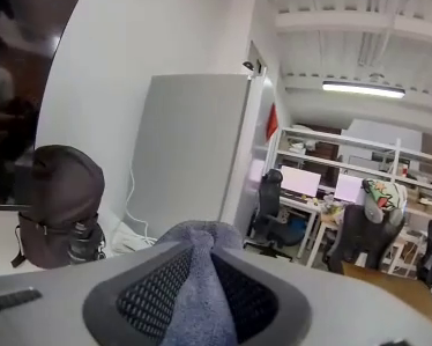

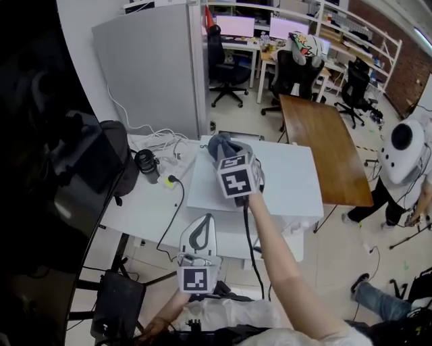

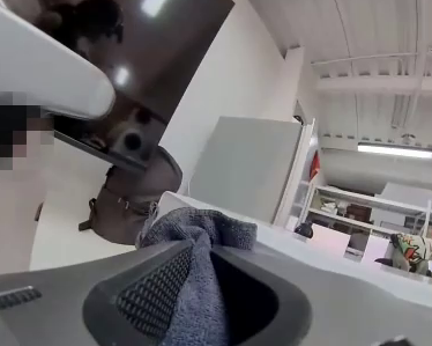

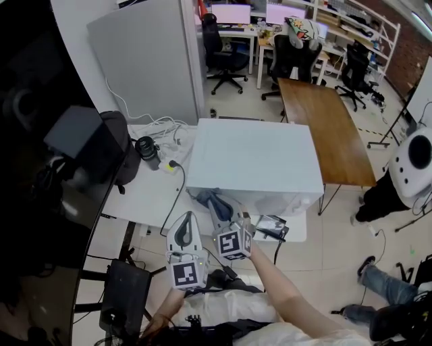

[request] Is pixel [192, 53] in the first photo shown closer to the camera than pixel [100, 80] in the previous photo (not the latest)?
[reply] No.
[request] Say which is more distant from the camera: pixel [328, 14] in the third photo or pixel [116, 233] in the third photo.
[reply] Pixel [328, 14] in the third photo.
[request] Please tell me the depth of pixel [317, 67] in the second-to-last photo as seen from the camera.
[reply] 1799 mm.
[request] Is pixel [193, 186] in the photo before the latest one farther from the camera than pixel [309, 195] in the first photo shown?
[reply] No.
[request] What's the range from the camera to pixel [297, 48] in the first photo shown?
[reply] 2055 mm.
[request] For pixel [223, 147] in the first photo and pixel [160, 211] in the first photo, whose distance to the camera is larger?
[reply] Pixel [160, 211] in the first photo.
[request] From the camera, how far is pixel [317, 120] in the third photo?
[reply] 2131 mm.
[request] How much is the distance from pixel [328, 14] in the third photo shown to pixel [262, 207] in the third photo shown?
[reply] 1904 mm.
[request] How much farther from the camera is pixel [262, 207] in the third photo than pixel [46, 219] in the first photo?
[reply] 405 mm.
